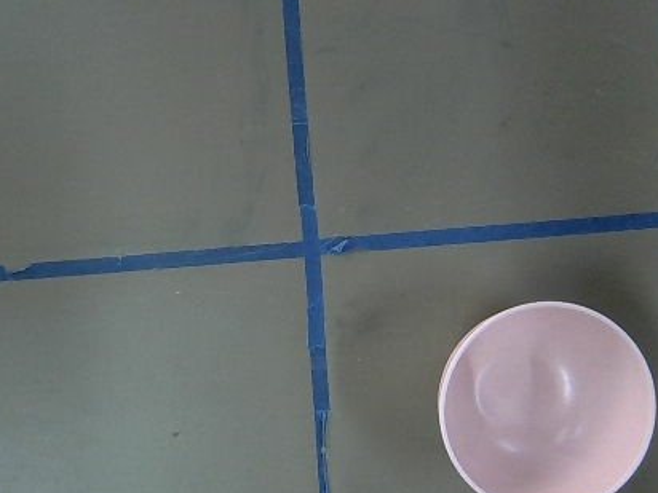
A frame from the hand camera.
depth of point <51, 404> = 17.4 in
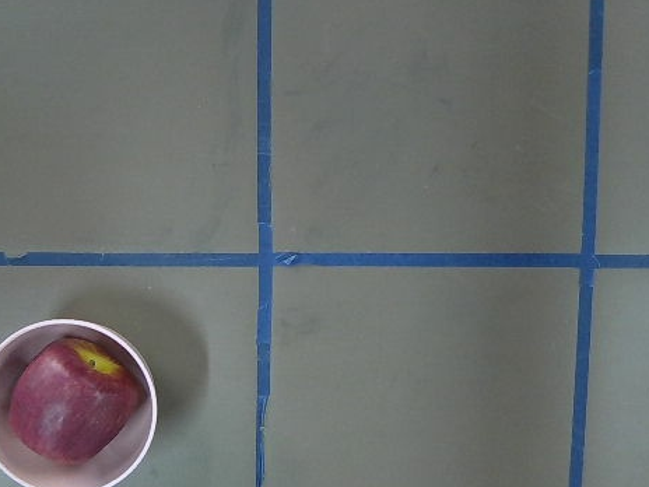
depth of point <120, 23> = 17.9 in
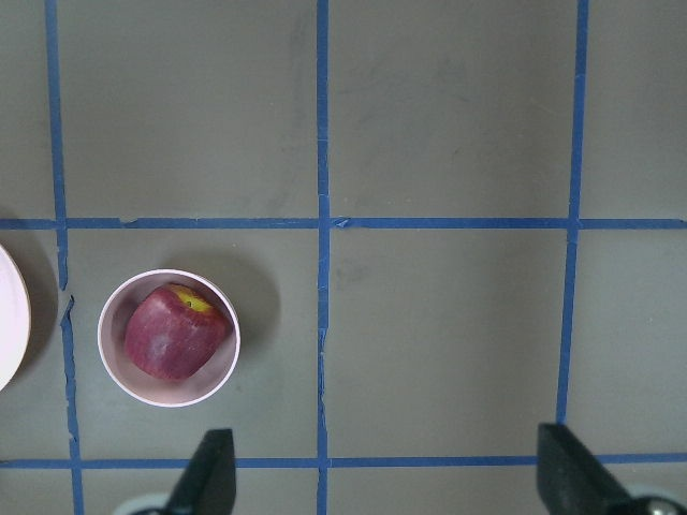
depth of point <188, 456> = 19.3 in
